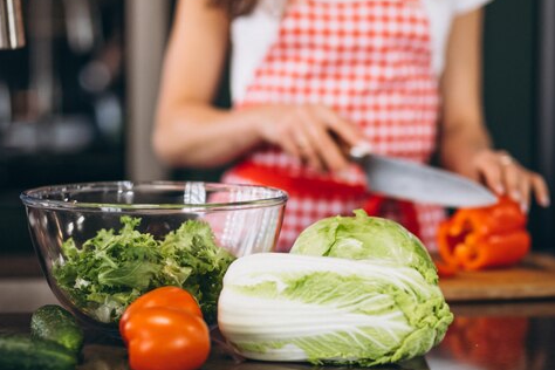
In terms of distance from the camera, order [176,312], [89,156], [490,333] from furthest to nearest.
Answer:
[89,156]
[490,333]
[176,312]

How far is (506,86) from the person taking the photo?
3.36 metres

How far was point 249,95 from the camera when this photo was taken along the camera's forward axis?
2308 mm

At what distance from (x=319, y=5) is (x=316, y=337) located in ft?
4.36

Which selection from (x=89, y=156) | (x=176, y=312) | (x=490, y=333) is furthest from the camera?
(x=89, y=156)

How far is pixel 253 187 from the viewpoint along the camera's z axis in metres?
1.31

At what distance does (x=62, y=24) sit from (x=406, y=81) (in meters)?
1.74

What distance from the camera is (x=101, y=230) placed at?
3.74 ft

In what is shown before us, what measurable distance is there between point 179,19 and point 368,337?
1362 millimetres

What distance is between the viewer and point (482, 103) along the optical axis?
3356 mm

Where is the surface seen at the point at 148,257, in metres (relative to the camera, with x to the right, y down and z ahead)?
(-0.14, 0.08, 1.12)

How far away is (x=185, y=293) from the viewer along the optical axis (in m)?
1.07

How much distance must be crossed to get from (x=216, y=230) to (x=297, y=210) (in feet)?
3.48

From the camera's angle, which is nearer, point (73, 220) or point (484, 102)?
point (73, 220)

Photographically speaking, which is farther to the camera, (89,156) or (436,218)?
(89,156)

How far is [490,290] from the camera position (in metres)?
1.62

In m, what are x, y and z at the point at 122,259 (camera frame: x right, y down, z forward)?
(-0.17, 0.08, 1.11)

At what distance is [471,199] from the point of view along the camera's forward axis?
1896 mm

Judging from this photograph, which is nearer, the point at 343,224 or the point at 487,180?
the point at 343,224

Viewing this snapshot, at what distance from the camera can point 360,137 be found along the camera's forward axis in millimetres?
1799

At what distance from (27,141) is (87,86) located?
28 centimetres

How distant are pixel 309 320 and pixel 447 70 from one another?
1.50m

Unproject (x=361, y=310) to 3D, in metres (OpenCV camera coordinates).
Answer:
(0.08, 0.12, 1.04)
